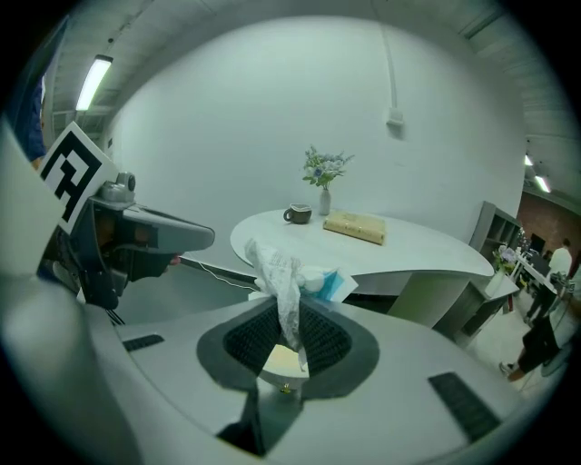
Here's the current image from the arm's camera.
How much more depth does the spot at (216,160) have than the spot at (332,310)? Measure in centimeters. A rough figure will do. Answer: ~75 cm
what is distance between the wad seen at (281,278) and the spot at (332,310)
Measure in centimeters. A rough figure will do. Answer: ~4 cm
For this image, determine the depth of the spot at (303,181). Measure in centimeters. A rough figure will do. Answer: ~78 cm
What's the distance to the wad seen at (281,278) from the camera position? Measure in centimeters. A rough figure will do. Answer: ~10 cm
